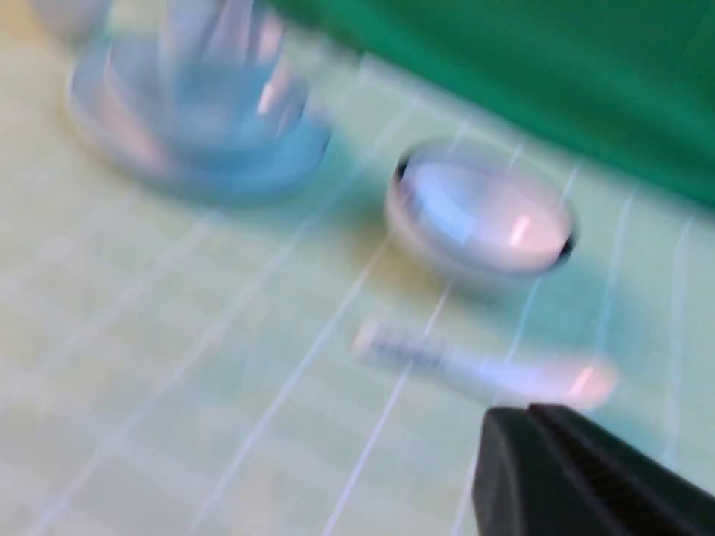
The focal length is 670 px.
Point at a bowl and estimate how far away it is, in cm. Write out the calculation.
Location: (479, 217)
Edge pixels: (393, 179), (567, 259)
Apparent size = √((567 - 393)² + (259 - 179)²) = 192 px
True size ≈ 10.4 cm
Distance from the camera = focal length · true size / apparent size = 670 · 10.4 / 192 = 36.3 cm
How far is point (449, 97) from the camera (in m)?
0.48
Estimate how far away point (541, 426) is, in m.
0.09
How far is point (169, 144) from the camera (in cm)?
38.4
